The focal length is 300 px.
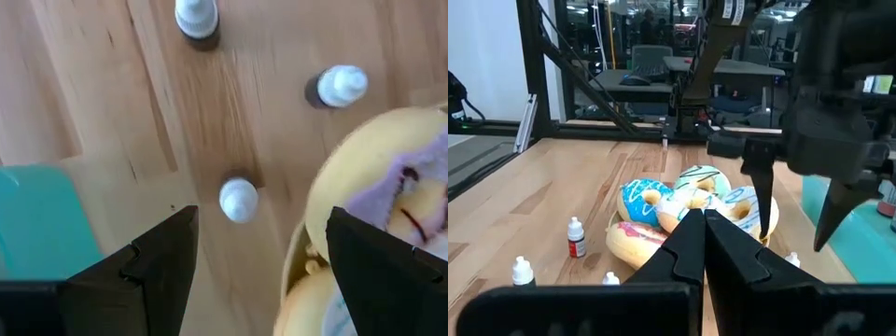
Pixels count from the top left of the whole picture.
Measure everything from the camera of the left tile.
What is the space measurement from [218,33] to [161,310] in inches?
5.27

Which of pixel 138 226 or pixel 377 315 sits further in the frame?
pixel 138 226

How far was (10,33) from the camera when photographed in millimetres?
157

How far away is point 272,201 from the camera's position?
16.9 centimetres

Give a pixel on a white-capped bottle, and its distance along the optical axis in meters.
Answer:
(238, 198), 0.138 meters

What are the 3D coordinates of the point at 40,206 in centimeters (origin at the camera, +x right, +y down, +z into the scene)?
(-8.4, 1.7, 14.2)

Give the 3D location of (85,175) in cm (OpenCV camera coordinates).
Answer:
(-7.5, 0.4, 16.8)

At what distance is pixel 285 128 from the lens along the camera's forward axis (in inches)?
6.41

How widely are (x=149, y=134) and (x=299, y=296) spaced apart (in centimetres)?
11.1

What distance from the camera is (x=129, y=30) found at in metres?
0.16

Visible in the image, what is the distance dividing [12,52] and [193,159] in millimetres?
106

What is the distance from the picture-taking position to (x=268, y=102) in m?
0.16

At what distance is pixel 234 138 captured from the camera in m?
0.16

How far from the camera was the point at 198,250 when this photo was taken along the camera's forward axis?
0.17 m

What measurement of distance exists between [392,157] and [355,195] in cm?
1.9

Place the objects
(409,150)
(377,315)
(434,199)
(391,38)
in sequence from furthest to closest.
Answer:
1. (391,38)
2. (434,199)
3. (409,150)
4. (377,315)

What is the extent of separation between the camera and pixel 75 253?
0.16 m

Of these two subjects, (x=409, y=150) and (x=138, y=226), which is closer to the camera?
(x=409, y=150)
